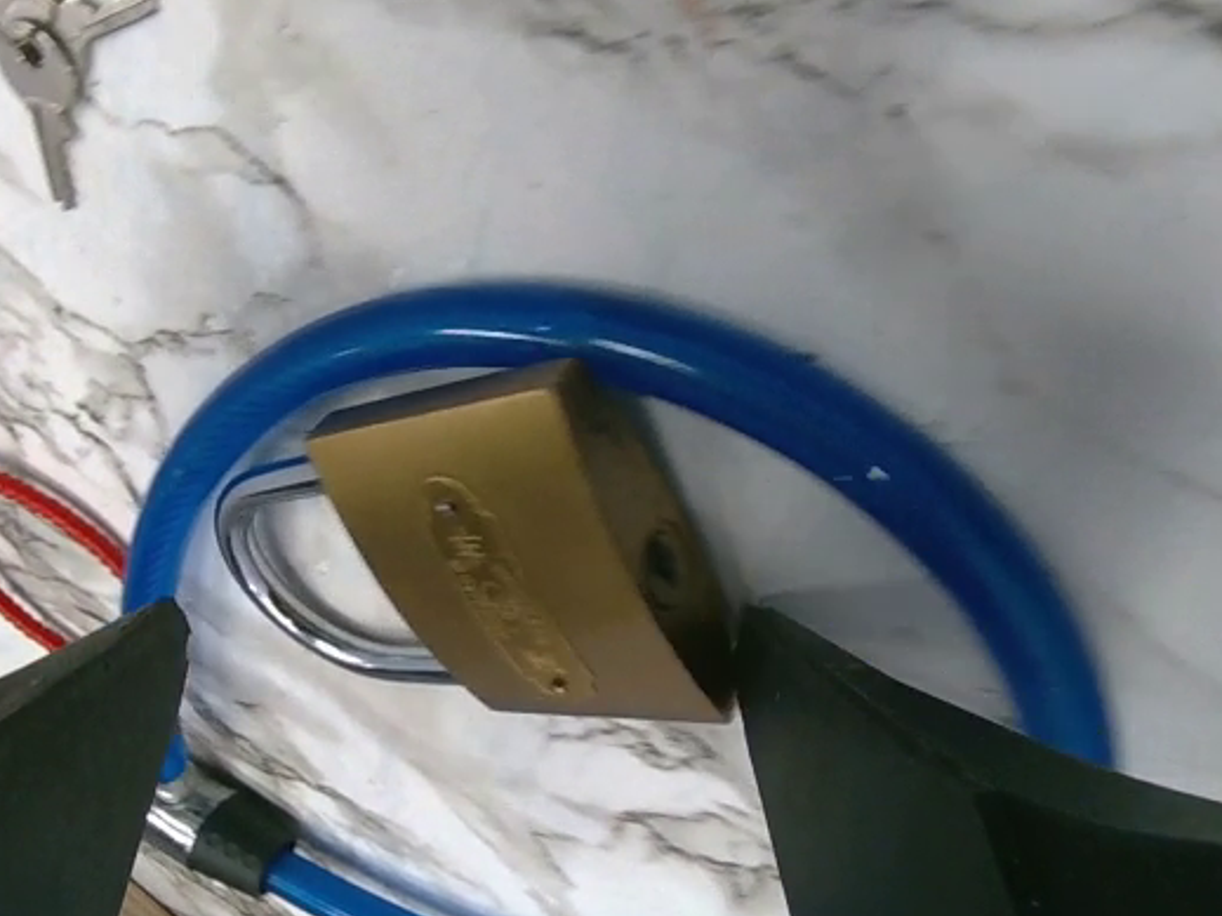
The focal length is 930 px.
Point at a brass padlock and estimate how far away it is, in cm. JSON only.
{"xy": [507, 502], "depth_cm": 13.2}
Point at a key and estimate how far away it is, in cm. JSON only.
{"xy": [41, 71], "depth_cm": 15.4}
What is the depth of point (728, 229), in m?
0.119
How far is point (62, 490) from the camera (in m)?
0.227
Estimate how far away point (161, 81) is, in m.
0.147
